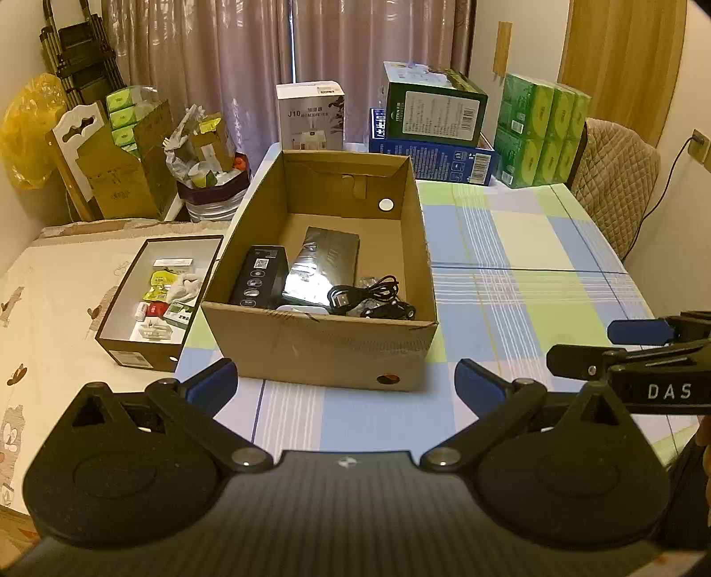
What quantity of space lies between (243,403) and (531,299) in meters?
0.441

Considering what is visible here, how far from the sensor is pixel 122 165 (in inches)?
36.30

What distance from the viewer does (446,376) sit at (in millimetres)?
379

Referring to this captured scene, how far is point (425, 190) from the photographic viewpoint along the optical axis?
2.210ft

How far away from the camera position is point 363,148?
2.597 feet

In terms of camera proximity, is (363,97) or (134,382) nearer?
(134,382)

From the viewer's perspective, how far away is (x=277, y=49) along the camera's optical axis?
1272 millimetres

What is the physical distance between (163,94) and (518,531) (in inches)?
78.84

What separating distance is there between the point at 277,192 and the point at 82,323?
0.742 metres

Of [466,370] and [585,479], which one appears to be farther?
[466,370]

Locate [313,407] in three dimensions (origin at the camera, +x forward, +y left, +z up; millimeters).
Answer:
(351, 38, -142)

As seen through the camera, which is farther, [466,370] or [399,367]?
[399,367]

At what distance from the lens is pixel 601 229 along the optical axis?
0.872 m

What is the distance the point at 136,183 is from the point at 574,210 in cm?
136.8

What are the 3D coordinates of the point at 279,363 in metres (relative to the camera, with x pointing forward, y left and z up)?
(0.336, 0.070, -0.087)

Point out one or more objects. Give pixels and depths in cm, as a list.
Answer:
- brown cardboard box (320, 341): 30.0 cm
- shallow dark box (133, 350): 59.4 cm

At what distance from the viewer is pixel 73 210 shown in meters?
1.096

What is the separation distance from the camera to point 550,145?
2.101 feet
